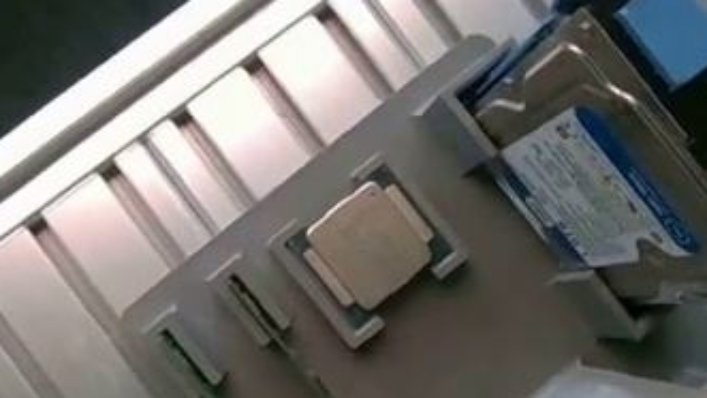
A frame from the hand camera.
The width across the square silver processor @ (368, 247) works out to 5.0 cm.
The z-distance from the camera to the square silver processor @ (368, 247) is 35.4 cm.
